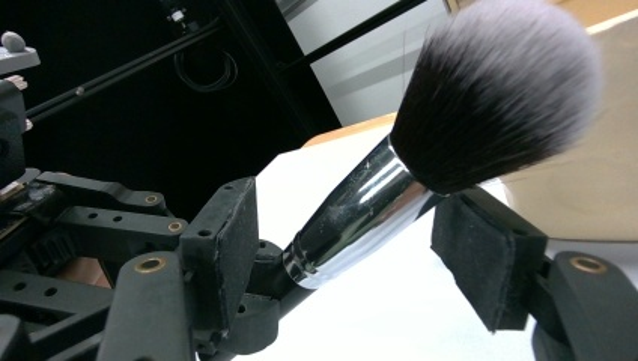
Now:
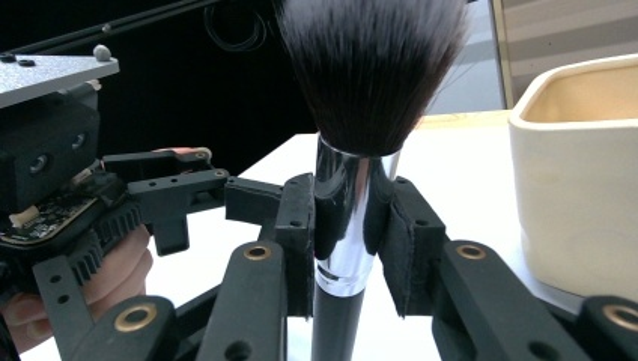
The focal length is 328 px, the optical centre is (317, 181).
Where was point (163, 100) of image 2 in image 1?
[147, 150]
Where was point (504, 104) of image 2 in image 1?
hidden
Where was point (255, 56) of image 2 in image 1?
[230, 92]
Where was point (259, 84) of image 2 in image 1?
[239, 119]
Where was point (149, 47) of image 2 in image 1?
[125, 102]
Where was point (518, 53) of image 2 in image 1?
hidden
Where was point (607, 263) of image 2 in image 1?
[597, 200]
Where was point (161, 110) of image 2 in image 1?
[147, 161]
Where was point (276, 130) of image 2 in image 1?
[264, 159]
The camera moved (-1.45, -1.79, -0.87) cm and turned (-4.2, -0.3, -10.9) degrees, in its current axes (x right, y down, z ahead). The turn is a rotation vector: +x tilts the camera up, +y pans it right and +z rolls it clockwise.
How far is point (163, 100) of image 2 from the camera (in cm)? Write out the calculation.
Match in image 1: (147, 150)
Lens distortion: small
Without the rotation = (147, 150) rotated by (4.2, 0.3, 10.9) degrees = (158, 94)
Disparity in y = 94 - 100 = -6 px, too small to triangulate
Depth: about 117.3 cm
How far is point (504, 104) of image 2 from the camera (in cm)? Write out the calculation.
Match in image 1: hidden, so can't triangulate
Depth: about 131.2 cm
